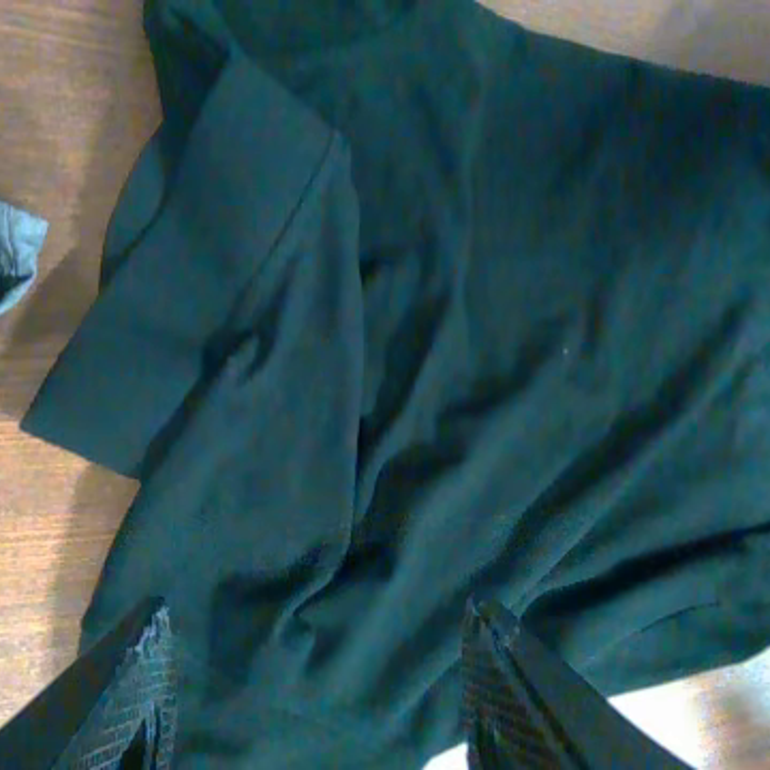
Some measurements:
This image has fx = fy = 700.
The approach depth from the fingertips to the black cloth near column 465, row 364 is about 27.6cm.
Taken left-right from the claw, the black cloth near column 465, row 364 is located 7.7cm right.
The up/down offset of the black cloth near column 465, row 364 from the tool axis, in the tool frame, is 8.5cm down.
